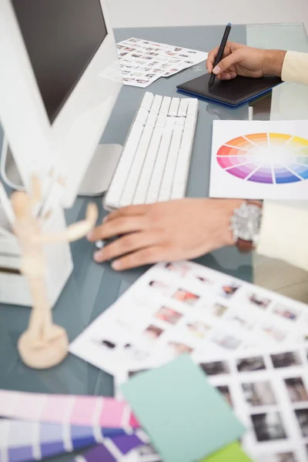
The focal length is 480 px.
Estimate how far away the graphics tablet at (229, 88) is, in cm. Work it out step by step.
Edge pixels: (177, 85), (271, 90)
Actual span ≈ 26.8 cm
Apparent span = √((271 - 177)² + (90 - 85)²) = 94 px
Depth = focal length × actual span / apparent span = 480 × 26.8 / 94 = 136.9 cm
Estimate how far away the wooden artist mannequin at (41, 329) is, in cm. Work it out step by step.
Edge pixels: (35, 177), (44, 368)
Actual span ≈ 22.2 cm
Apparent span = √((44 - 35)² + (368 - 177)²) = 191 px
Depth = focal length × actual span / apparent span = 480 × 22.2 / 191 = 55.8 cm
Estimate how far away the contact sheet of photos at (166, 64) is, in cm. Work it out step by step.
Edge pixels: (116, 43), (205, 60)
Actual span ≈ 29.7 cm
Apparent span = √((205 - 116)² + (60 - 43)²) = 91 px
Depth = focal length × actual span / apparent span = 480 × 29.7 / 91 = 156.7 cm
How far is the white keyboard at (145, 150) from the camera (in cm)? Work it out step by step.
Edge pixels: (160, 95), (143, 203)
Actual span ≈ 23.1 cm
Apparent span = √((160 - 143)² + (203 - 95)²) = 109 px
Depth = focal length × actual span / apparent span = 480 × 23.1 / 109 = 101.7 cm
